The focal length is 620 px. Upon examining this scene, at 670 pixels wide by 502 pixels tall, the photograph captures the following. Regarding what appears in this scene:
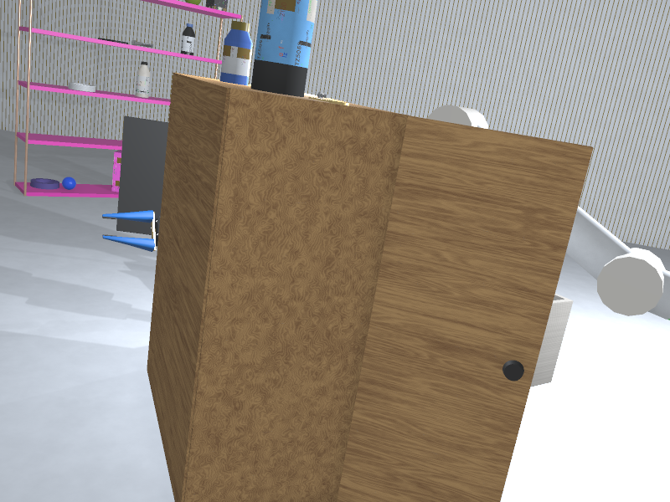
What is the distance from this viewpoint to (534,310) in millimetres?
820

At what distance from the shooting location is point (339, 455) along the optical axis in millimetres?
945

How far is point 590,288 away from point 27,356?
6.927 ft

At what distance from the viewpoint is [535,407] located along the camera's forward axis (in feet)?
4.615

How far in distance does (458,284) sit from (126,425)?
0.643 metres

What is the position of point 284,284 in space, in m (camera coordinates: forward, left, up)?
(0.825, 0.068, -0.044)

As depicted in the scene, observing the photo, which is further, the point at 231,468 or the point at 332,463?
the point at 332,463

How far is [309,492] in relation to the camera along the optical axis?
0.945m

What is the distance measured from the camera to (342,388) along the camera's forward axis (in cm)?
91.0

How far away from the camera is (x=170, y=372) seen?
101.0 centimetres

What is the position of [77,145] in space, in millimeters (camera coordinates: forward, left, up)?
(2605, 1084, 442)

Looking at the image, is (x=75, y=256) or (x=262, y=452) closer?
(x=262, y=452)

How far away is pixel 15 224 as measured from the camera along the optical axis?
2.134 meters

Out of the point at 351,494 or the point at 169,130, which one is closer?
the point at 351,494

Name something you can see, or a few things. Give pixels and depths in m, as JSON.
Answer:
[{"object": "bottle", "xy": [237, 54], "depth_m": 1.019}]

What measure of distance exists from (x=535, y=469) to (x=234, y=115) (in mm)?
866

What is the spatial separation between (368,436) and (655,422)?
2.839ft

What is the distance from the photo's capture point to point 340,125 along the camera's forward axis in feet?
2.585
